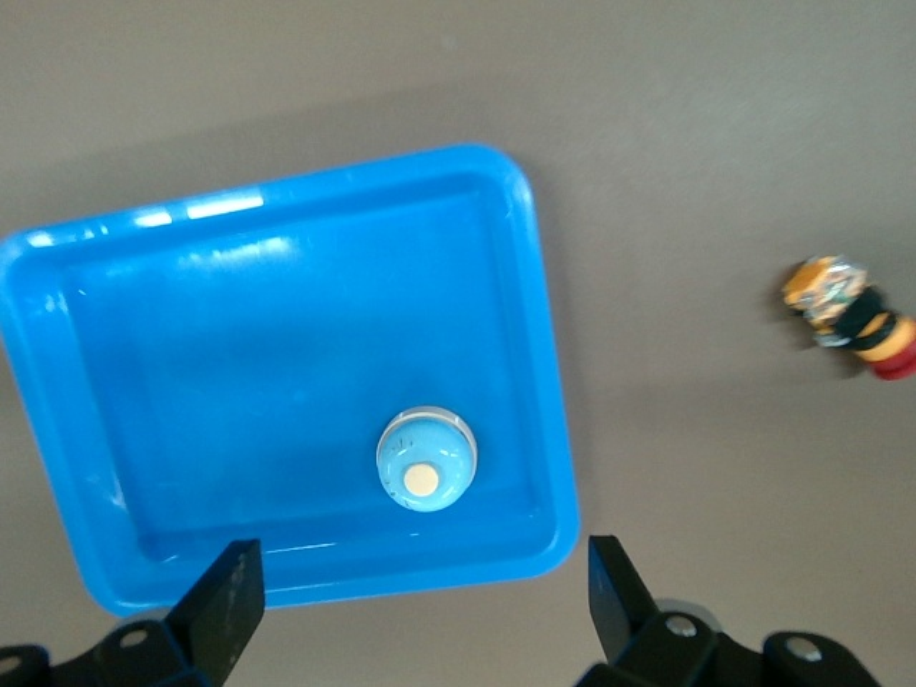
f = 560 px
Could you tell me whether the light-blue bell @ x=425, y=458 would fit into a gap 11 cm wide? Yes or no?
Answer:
Yes.
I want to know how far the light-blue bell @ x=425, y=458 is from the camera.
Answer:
About 32.5 cm.
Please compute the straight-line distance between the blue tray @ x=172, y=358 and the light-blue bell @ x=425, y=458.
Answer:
About 18.2 cm.
